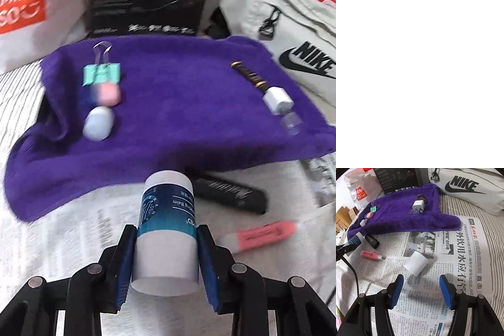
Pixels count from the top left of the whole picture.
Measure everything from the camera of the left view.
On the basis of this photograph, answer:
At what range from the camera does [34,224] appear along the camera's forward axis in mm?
132

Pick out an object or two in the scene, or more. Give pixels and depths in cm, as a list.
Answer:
- purple towel [185, 122]: 20.1 cm
- white charger plug [277, 99]: 22.1 cm
- teal label [167, 213]: 9.9 cm
- mint binder clip [101, 73]: 21.2 cm

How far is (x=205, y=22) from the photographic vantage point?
15.23 inches

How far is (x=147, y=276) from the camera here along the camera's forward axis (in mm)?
80

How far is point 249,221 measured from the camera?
0.519 feet

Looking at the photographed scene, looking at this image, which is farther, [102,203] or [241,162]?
[241,162]

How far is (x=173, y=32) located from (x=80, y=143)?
0.306m

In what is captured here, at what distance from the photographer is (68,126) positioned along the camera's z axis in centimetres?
16.2

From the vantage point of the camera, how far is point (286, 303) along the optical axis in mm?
56

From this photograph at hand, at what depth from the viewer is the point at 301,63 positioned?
0.916ft

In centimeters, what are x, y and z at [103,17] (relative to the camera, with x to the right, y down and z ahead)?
(-11.4, -27.3, 27.4)

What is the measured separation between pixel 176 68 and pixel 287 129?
6.60 inches

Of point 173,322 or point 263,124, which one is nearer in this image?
point 173,322

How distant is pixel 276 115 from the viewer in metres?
0.235

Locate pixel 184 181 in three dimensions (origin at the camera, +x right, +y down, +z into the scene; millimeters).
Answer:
(10, 8, 121)

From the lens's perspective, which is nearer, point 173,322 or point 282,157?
point 173,322

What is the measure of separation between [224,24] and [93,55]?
309 millimetres

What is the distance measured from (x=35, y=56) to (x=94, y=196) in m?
0.282
